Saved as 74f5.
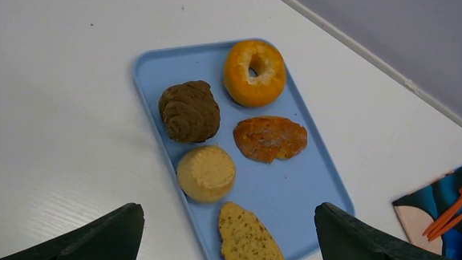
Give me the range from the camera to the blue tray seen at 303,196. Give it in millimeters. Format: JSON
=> {"answer_mm": 417}
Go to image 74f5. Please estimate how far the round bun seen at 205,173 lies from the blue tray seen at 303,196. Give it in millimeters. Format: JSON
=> {"answer_mm": 150}
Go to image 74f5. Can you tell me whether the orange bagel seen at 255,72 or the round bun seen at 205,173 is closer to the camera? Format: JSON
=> {"answer": "round bun"}
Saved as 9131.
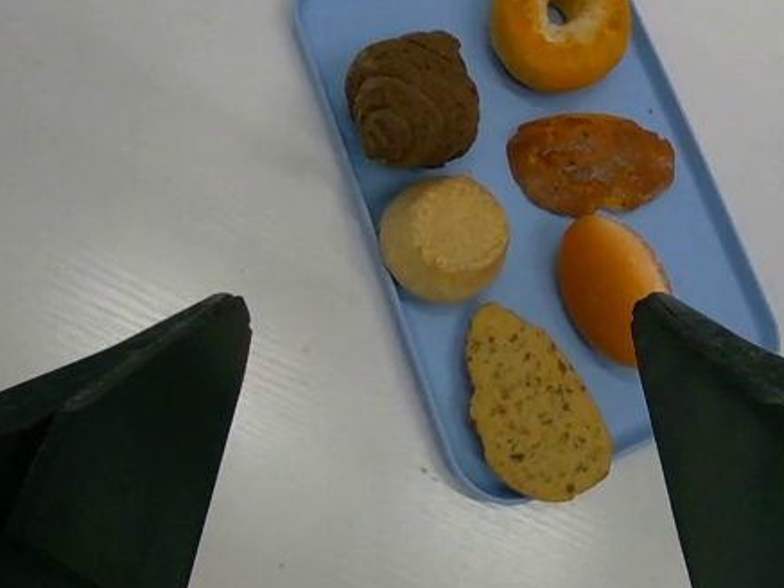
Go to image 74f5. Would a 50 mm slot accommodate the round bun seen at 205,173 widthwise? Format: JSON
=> {"answer": false}
